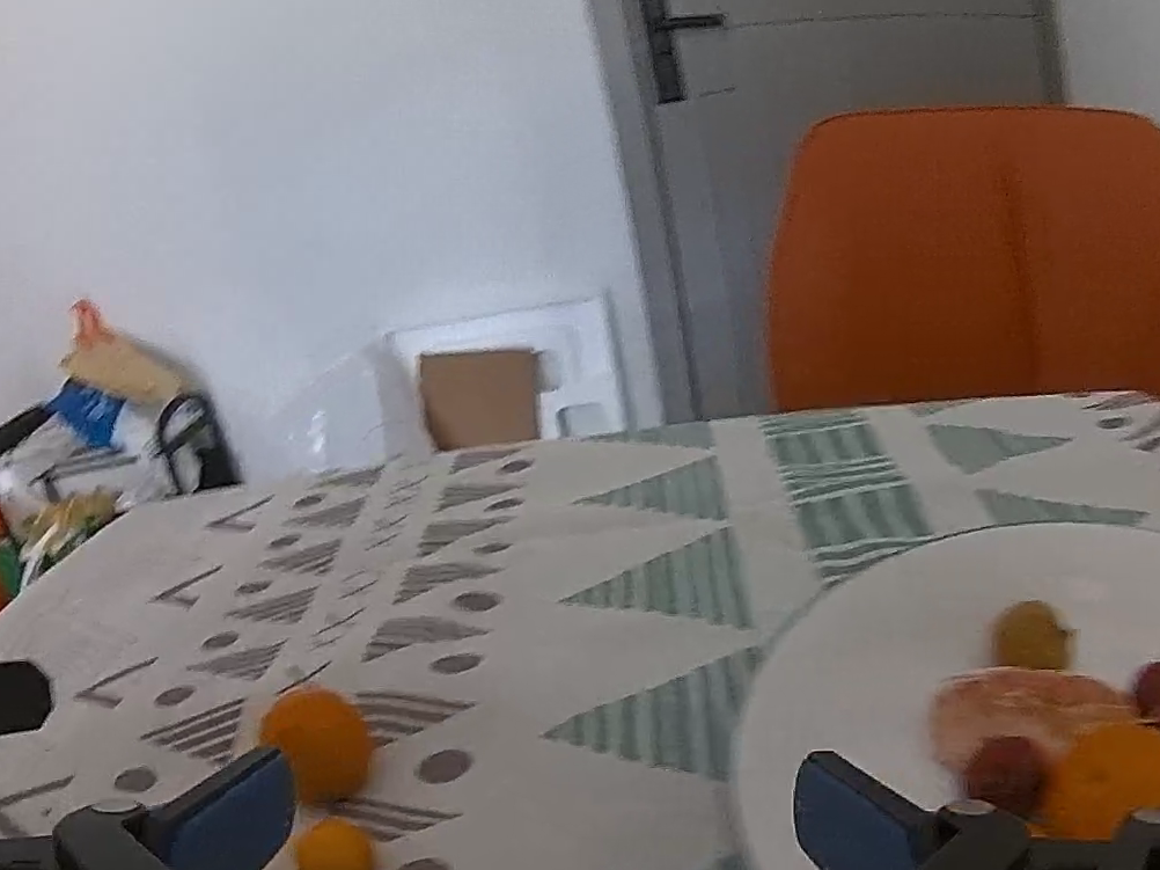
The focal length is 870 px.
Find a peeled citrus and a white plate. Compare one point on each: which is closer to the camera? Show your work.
Peeled citrus: pixel (321, 735), depth: about 26.7 cm
White plate: pixel (854, 672), depth: about 24.2 cm
Compare the depths: 24.2 < 26.7
Answer: white plate
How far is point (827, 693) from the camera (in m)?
0.235
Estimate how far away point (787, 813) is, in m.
0.197
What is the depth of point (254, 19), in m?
1.445
